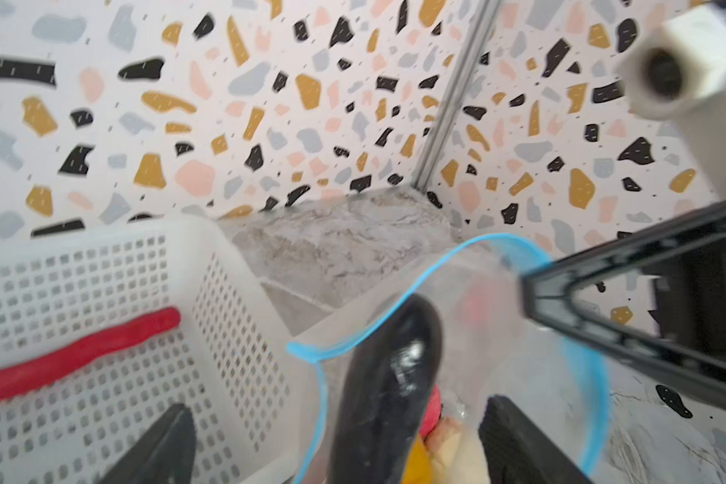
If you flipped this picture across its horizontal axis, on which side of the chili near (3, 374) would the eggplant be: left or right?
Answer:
right
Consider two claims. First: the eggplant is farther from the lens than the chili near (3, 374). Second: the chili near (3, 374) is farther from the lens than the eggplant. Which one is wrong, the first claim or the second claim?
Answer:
the first claim
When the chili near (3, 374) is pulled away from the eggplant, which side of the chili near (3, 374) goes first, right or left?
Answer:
left
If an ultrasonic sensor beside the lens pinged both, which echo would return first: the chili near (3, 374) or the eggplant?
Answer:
the eggplant
